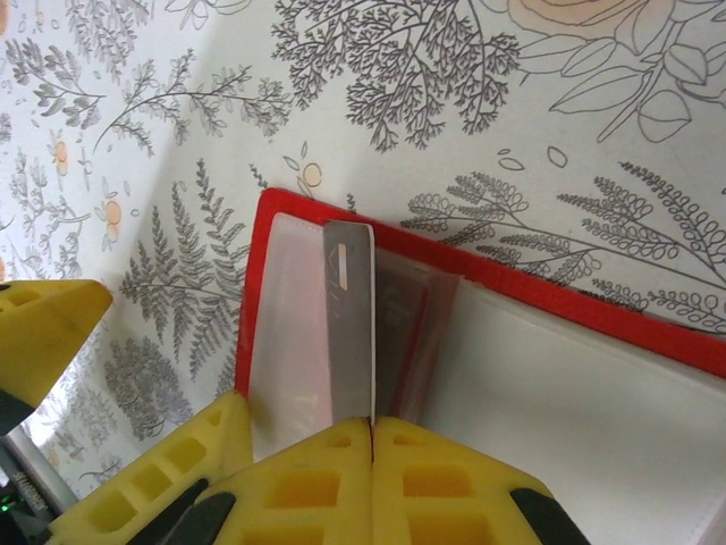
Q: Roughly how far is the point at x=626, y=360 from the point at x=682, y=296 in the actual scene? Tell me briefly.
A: It's about 0.7 inches.
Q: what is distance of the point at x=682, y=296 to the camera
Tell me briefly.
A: The camera is 3.5 inches from the point at x=682, y=296.
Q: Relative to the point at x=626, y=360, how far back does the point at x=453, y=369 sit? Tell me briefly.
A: About 0.9 inches.
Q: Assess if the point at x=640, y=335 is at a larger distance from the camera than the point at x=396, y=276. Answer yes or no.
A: no
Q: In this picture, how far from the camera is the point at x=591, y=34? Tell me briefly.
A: Maybe 3.6 inches.
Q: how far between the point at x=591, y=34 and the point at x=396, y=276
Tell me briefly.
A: Best guess: 2.8 inches.
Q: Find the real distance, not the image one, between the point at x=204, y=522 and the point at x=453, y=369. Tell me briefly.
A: Estimated: 3.0 inches.
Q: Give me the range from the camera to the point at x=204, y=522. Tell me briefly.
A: Around 2.3 inches.
